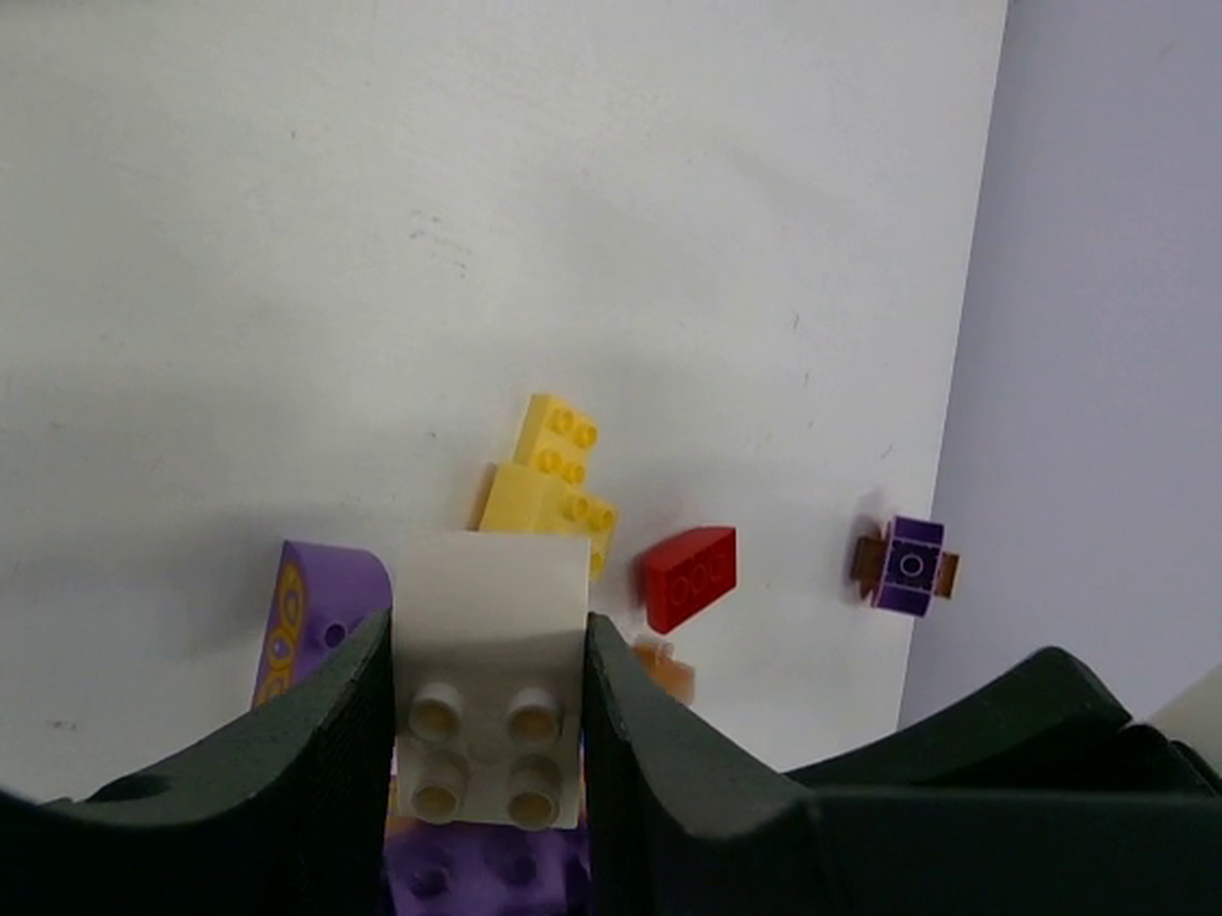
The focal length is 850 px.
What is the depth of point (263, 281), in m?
0.23
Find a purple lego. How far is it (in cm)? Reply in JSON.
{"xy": [472, 888], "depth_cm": 14.7}
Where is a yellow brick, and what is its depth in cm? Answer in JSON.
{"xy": [558, 435], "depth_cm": 31.9}
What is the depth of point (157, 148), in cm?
20.7
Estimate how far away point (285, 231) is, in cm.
23.6
